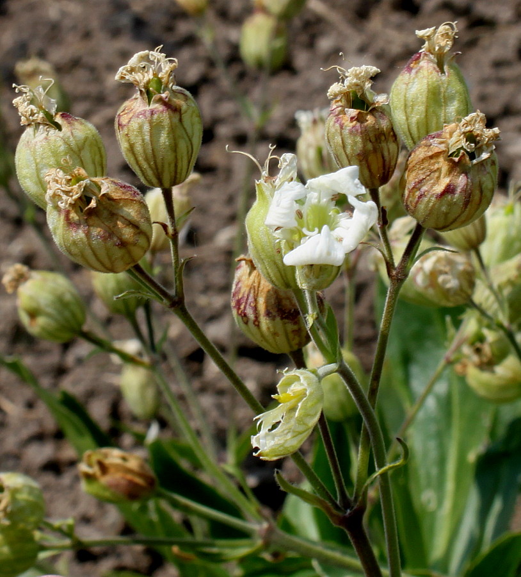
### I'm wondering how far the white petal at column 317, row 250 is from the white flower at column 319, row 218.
10 mm

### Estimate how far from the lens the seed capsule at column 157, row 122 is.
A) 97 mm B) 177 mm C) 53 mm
B) 177 mm

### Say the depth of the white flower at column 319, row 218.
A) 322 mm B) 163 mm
B) 163 mm

